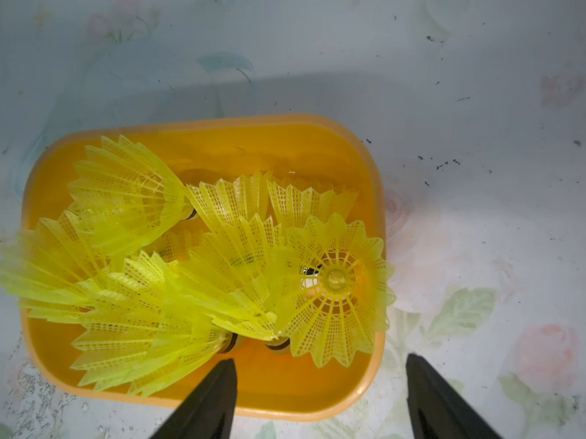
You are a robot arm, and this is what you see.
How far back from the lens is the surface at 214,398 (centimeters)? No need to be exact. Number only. 8
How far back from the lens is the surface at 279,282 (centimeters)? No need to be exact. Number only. 14
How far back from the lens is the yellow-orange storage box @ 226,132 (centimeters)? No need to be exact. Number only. 16
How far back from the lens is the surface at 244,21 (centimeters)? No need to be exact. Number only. 23
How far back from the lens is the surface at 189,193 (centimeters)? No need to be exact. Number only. 17
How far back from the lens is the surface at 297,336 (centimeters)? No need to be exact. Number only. 14
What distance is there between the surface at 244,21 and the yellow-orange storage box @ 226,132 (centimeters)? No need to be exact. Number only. 14
